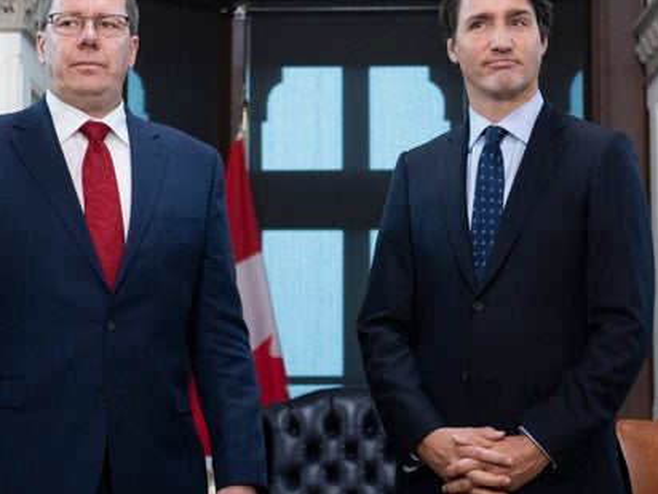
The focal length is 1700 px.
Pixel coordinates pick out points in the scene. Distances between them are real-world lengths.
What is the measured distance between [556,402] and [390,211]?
51 centimetres

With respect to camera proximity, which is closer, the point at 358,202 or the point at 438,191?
the point at 438,191

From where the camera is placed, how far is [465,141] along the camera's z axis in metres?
2.97

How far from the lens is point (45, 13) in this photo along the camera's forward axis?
2828 millimetres

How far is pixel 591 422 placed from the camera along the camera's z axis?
2.64 metres

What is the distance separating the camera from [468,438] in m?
2.66

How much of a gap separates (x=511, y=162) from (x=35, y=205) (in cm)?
81

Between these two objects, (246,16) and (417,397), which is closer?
(417,397)

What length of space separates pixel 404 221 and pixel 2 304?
729 mm

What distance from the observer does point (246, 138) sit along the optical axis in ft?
22.9

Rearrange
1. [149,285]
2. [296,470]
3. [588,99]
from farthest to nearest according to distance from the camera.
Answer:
[588,99]
[296,470]
[149,285]

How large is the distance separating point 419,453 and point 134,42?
0.83m

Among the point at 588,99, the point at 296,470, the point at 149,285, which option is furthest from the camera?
the point at 588,99

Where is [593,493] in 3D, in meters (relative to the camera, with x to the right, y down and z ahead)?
(0.41, 0.39, 2.67)

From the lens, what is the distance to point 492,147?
9.50 feet

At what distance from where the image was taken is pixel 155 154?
2.80 meters

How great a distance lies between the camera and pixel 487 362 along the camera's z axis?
2.73 meters

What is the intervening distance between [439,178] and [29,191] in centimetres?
71

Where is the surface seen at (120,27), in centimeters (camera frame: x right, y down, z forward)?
(-34, -36, 279)

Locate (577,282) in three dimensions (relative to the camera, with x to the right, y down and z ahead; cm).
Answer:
(41, 6, 278)

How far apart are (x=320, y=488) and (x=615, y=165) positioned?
3.03 metres

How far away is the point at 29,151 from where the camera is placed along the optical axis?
2723 millimetres

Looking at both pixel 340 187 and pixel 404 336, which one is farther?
pixel 340 187
